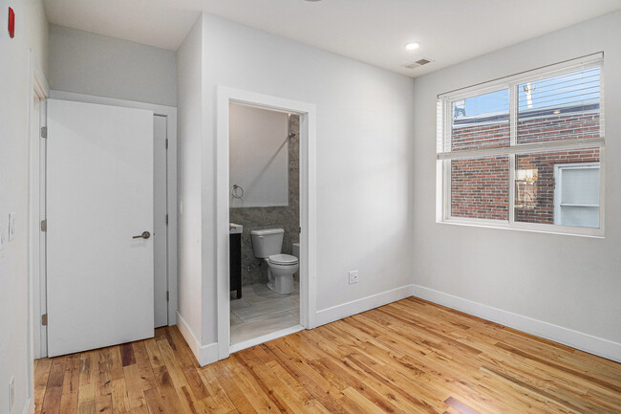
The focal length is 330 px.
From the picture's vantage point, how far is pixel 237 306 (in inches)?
146

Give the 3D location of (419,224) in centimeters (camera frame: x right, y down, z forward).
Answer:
(133, 21, 399)

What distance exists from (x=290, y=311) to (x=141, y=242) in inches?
65.2

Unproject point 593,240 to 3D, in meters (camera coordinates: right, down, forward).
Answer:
(2.28, 0.27, 2.63)

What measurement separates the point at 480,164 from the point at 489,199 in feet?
1.24

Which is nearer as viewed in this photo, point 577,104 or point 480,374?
point 480,374

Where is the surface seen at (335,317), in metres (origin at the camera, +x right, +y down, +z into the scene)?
(0.25, 1.11, 3.30)

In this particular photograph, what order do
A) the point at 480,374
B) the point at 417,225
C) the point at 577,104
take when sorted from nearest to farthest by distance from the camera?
the point at 480,374 < the point at 577,104 < the point at 417,225

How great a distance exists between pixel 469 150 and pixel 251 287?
10.4 feet

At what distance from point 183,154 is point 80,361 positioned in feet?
6.07

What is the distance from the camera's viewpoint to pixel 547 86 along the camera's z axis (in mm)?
2965

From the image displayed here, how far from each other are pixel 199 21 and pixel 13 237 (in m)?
1.97

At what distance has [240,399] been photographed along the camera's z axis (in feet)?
6.79

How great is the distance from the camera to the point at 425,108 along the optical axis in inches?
153

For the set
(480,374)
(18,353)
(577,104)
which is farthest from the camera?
(577,104)

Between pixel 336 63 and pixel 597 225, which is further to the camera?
pixel 336 63

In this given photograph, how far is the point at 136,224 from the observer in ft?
9.44

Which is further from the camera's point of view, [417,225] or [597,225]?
[417,225]

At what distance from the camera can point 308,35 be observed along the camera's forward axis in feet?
9.43

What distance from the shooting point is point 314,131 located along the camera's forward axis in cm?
311

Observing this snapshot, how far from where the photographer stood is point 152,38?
115 inches

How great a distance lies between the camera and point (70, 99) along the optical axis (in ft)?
9.05

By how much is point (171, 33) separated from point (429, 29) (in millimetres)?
2207
